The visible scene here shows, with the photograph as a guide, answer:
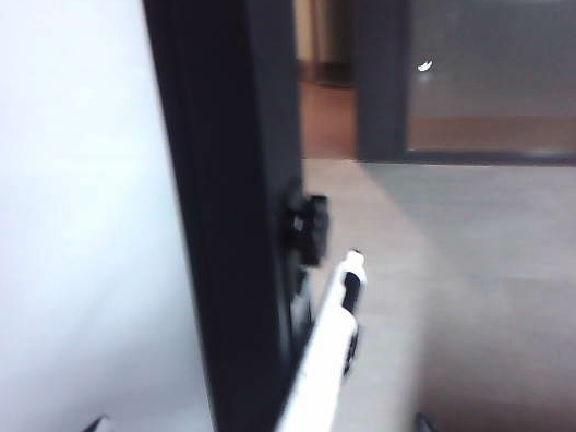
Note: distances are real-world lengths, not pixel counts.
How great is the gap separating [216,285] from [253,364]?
30 millimetres

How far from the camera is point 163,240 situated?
172mm

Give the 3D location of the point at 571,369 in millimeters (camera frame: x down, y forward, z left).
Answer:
(437, 1372, -806)

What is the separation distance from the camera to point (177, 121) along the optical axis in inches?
5.51

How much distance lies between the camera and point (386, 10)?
2632 mm

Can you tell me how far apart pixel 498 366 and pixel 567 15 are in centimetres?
192.6

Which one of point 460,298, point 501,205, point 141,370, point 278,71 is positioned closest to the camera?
point 278,71

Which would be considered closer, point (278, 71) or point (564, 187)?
point (278, 71)

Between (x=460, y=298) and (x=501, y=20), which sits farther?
(x=501, y=20)

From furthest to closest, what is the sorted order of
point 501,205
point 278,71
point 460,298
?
point 501,205
point 460,298
point 278,71

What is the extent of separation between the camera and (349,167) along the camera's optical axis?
2997 millimetres

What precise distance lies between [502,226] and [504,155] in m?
0.806

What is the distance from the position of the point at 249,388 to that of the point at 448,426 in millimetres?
1240

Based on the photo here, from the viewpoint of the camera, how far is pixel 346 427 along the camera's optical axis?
1265 mm

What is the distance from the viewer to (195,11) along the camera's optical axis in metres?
0.125

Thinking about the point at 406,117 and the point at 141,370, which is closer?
the point at 141,370

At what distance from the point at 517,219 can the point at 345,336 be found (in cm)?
228.4

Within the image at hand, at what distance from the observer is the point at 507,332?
60.39 inches

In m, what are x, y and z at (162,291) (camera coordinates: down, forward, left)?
(0.027, 0.181, 0.045)

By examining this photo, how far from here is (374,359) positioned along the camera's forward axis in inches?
58.05

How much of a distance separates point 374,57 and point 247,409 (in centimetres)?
279.0

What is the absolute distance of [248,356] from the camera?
16.4 cm

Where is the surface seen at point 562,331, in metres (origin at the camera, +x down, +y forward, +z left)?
(0.362, 1.519, -0.862)
